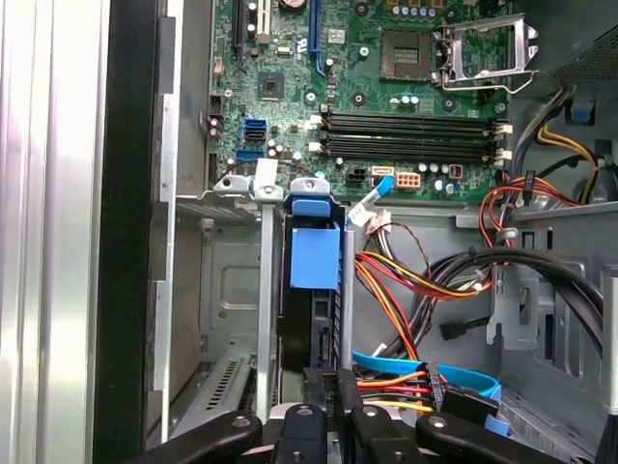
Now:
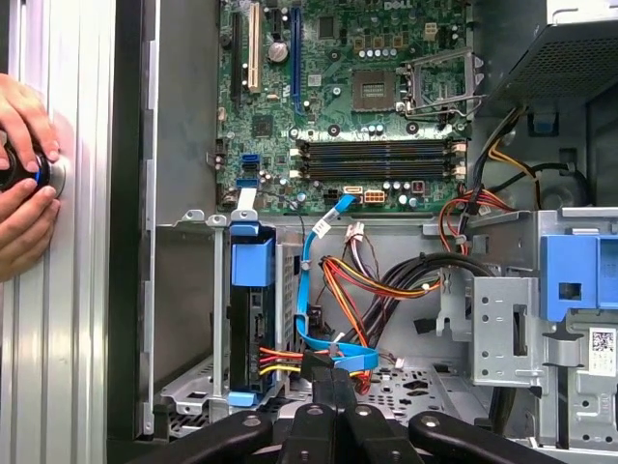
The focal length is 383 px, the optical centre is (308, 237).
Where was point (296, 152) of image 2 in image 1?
[319, 120]
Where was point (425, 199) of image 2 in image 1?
[460, 186]
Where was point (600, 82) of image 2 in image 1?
out of view
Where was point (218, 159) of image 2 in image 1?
[214, 122]
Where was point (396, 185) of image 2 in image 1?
[433, 167]
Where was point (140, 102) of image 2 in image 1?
[157, 6]
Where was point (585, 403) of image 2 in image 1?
out of view
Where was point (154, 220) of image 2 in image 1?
[173, 188]
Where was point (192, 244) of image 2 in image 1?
[184, 228]
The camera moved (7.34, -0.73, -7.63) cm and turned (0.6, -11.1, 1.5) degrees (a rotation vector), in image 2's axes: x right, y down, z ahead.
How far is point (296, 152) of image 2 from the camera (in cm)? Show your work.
Same point in image 1: (319, 120)
Lens distortion: small
With the camera's turn undone = (319, 120) rotated by (-0.6, 11.1, -1.5) degrees = (391, 120)
Shift in x = 391 − 296 = 95 px
Pixels from centre = 391 − 308 = 83 px
Depth = (focal length × move right − pixels from centre × move ahead) ÷ shift = (383 × 7.34 − 83 × (-7.63)) ÷ 95 = (2811.22 − (-633.29)) ÷ 95 = 3444.51 ÷ 95 = 36.3 cm
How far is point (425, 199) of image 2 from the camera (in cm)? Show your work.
Same point in image 1: (460, 186)
Lens distortion: small
With the camera's turn undone = (460, 186) rotated by (-0.6, 11.1, -1.5) degrees = (552, 180)
Shift in x = 552 − 425 = 127 px
Pixels from centre = 552 − 308 = 244 px
Depth = (focal length × move right − pixels from centre × move ahead) ÷ shift = (383 × 7.34 − 244 × (-7.63)) ÷ 127 = (2811.22 − (-1861.72)) ÷ 127 = 4672.94 ÷ 127 = 36.8 cm
